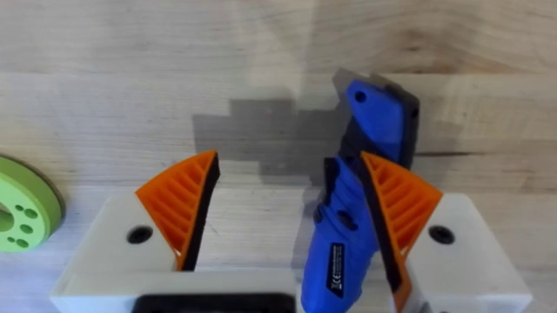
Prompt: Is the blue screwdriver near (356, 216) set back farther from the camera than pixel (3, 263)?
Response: No

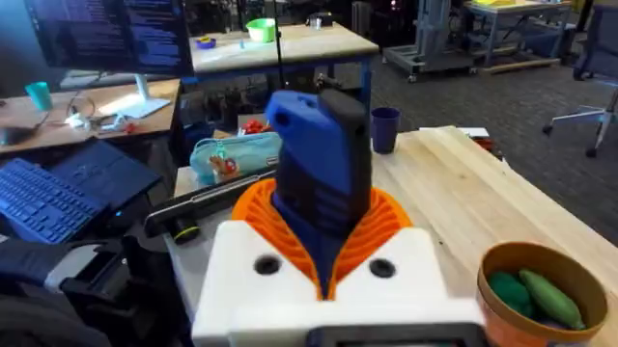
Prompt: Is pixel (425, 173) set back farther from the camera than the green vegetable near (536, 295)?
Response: Yes

